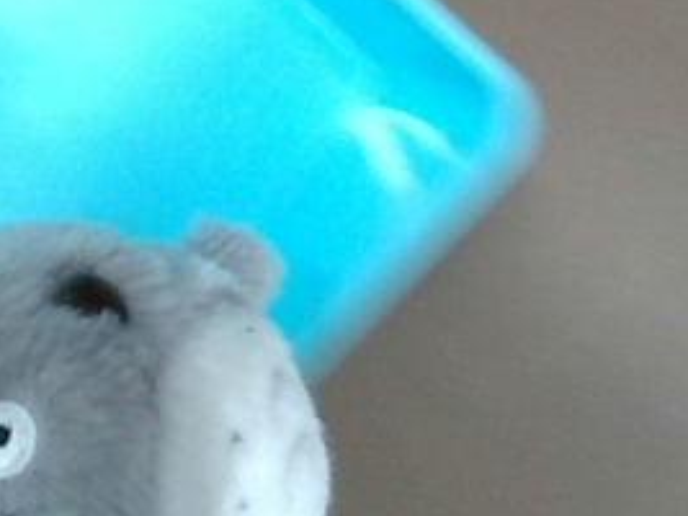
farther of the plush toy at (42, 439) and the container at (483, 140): The container.
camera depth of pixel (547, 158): 0.335 m.
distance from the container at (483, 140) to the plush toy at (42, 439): 0.136 m.
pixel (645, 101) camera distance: 0.336 m.
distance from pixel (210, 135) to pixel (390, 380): 0.103 m.
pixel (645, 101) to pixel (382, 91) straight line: 0.088 m.
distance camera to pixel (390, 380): 0.346 m.
